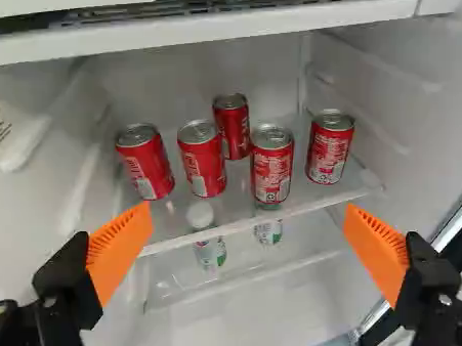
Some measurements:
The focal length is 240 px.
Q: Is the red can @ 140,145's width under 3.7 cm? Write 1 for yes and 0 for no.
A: 0
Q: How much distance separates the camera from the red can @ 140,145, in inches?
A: 11.9 in or so.
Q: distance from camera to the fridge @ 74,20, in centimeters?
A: Close to 15.4 cm.
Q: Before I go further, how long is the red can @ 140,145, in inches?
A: around 4.3 in
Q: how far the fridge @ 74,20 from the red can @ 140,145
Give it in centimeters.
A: 16.7 cm
